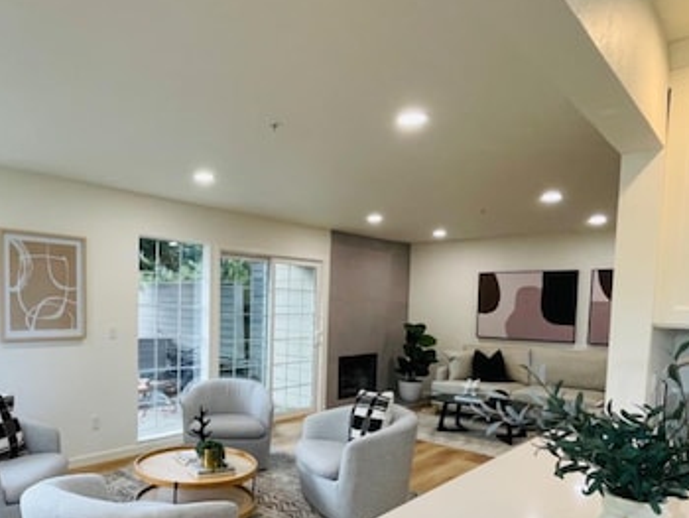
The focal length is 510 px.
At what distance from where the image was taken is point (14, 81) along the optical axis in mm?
2200

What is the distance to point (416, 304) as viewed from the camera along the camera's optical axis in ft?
26.9

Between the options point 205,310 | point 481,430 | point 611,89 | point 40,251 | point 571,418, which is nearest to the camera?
point 571,418

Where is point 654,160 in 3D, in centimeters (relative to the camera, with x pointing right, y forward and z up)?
(119, 243, 36)

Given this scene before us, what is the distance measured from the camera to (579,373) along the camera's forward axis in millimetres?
6461

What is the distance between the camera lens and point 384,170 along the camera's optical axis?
4011 millimetres

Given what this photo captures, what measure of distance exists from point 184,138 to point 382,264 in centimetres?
491

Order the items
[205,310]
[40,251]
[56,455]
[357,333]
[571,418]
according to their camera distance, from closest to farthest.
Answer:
[571,418] → [56,455] → [40,251] → [205,310] → [357,333]

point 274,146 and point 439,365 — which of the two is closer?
point 274,146

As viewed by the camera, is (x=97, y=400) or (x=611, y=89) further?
(x=97, y=400)

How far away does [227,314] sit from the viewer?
535cm

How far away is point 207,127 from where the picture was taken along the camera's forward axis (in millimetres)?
2908

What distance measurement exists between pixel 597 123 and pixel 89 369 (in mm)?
3741

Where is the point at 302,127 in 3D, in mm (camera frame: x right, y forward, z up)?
(-274, 2999, 708)

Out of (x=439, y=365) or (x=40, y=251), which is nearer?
(x=40, y=251)

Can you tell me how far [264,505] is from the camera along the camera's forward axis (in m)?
3.30

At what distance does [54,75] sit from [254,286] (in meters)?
3.76

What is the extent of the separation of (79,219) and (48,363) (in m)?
1.19

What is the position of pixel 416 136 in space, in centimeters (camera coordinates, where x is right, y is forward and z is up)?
(37, 329, 68)

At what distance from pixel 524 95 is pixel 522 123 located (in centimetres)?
40

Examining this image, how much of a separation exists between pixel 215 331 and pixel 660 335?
3759 mm

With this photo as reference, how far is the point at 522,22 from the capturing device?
1407 millimetres

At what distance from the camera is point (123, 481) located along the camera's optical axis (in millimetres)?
3477
